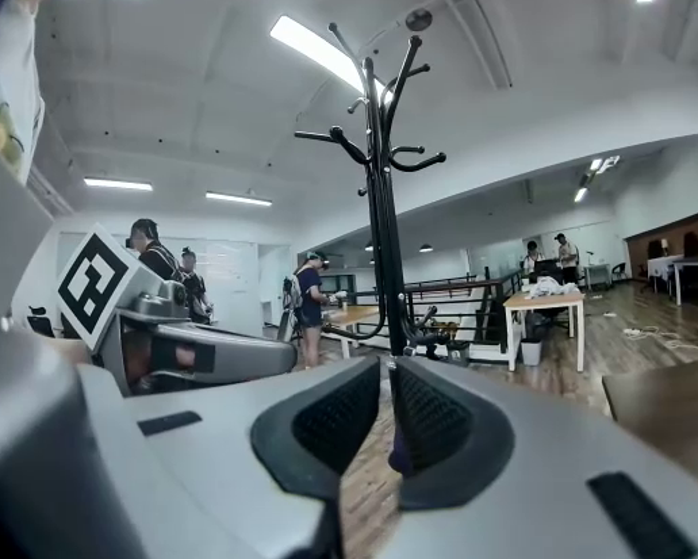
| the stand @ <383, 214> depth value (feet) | 1 |
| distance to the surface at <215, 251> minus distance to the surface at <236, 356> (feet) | 14 |
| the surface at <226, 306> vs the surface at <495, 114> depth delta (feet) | 9 |
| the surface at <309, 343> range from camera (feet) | 8 |
